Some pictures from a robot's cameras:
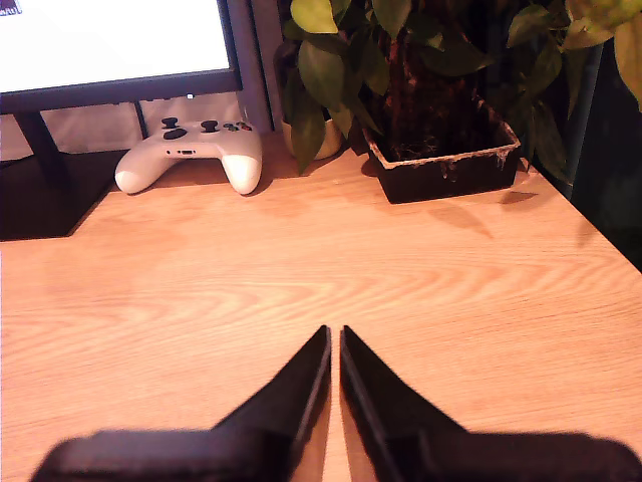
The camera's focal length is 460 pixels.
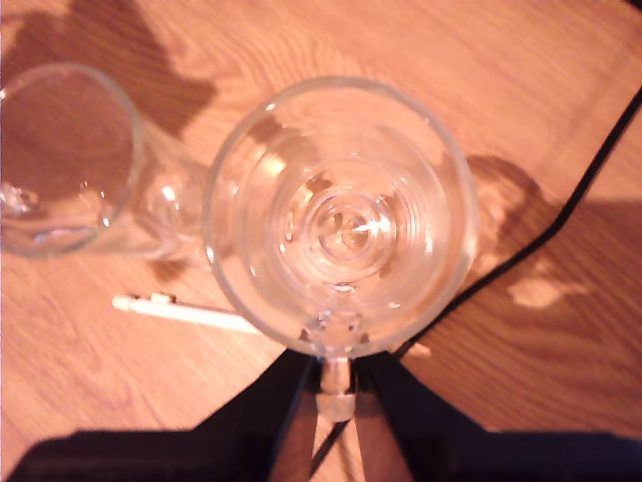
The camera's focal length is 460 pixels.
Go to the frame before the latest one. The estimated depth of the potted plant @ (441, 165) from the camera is 39.7 centimetres.
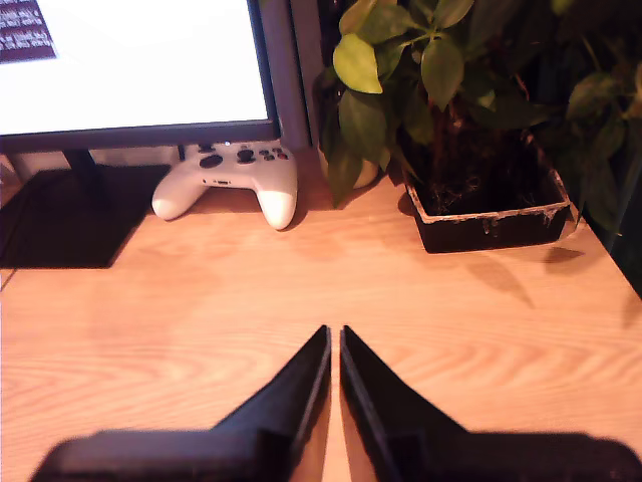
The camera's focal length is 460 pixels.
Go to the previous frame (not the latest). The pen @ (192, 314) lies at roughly 24.3 centimetres from the camera.
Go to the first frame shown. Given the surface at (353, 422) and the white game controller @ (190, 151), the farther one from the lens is the white game controller @ (190, 151).
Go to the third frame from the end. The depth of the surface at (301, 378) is 9.8 centimetres.
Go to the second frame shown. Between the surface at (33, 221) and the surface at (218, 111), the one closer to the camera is the surface at (33, 221).
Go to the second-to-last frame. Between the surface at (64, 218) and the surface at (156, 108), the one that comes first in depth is the surface at (64, 218).
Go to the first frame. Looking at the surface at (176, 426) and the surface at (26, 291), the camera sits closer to the surface at (176, 426).
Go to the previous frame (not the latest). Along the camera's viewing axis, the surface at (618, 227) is 21.6 centimetres out.
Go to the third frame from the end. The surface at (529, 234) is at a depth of 36.2 centimetres.
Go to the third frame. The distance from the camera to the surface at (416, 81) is 35.7 centimetres.
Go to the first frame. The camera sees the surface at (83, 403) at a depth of 27.4 centimetres.
